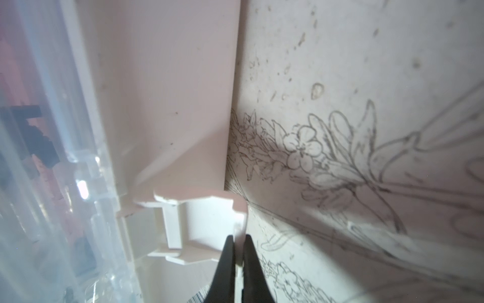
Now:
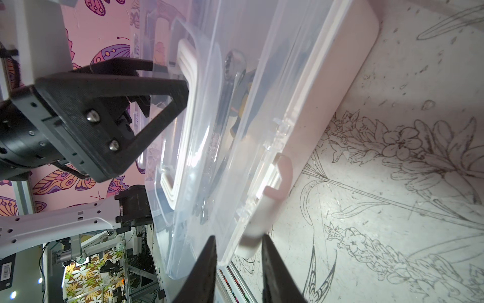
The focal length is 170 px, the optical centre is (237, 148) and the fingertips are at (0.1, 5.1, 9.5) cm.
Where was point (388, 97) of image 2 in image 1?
[277, 87]
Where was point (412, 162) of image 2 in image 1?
[318, 174]
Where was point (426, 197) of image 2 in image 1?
[342, 223]
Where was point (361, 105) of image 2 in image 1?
[255, 103]
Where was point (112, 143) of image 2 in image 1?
out of view
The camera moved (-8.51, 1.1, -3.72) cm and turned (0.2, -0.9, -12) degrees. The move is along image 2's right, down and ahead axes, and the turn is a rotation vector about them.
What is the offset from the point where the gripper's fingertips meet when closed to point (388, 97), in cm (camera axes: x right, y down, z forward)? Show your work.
In image 1: (277, 87)
Lens distortion: small
Without the rotation = (277, 87) rotated by (-0.2, 0.9, 12) degrees = (292, 97)
Shift in x = 292 - 388 = -96 px
Pixels from centre = 292 - 237 = 55 px
Depth = (focal length · move right - pixels from centre · move ahead) / shift = (170 · (-8.51) - 55 · (-3.72)) / (-96) = (-1446.7 - (-204.6)) / (-96) = -1242.1 / (-96) = 12.9 cm
Right of the camera ≈ 11.5 cm
Down from the camera ≈ -3.6 cm
From the fingertips = (right, down, depth) - fingertips = (11.5, -3.6, 12.9) - (0.1, 5.1, 9.5) = (11.4, -8.7, 3.4) cm
Between the fingers? no
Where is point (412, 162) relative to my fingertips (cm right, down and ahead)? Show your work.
In image 1: (318, 174)
Lens distortion: small
Without the rotation = (318, 174) rotated by (-0.2, 0.9, 12) degrees = (314, 191)
Shift in x = 314 - 412 = -98 px
Pixels from centre = 314 - 237 = 77 px
Depth = (focal length · move right - pixels from centre · move ahead) / shift = (170 · (-8.51) - 77 · (-3.72)) / (-98) = (-1446.7 - (-286.44)) / (-98) = -1160.26 / (-98) = 11.8 cm
Right of the camera = (x - centre x) · depth / focal length = (412 - 237) · 11.8 / 170 = 12.1 cm
Down from the camera = (y - centre y) · depth / focal length = (162 - 148) · 11.8 / 170 = 1.0 cm
From the fingertips = (right, down, depth) - fingertips = (12.1, 1.0, 11.8) - (0.1, 5.1, 9.5) = (12.0, -4.1, 2.3) cm
Between the fingers? no
